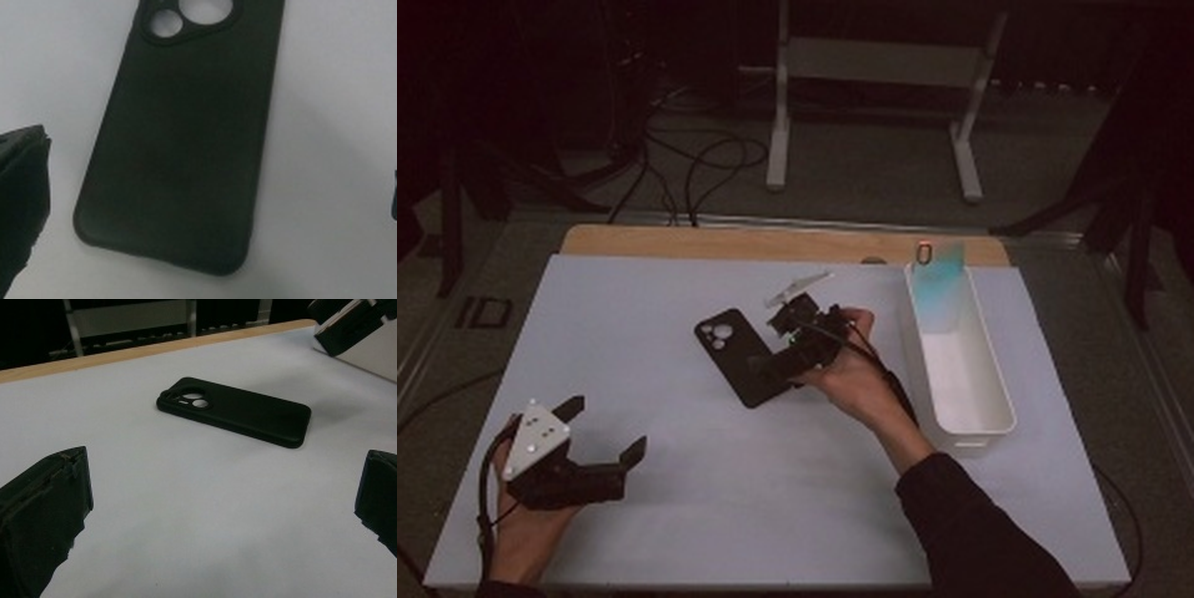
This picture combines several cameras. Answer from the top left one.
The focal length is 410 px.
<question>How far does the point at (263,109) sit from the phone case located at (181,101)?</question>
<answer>Close to 3.9 cm.</answer>
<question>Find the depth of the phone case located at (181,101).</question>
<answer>The camera is 19.4 cm from the phone case located at (181,101).</answer>
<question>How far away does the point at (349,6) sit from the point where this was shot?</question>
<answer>Somewhere near 22.8 cm.</answer>
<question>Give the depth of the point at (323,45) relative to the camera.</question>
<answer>21.9 cm.</answer>
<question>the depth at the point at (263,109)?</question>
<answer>Close to 19.5 cm.</answer>
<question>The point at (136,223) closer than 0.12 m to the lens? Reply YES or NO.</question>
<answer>NO</answer>
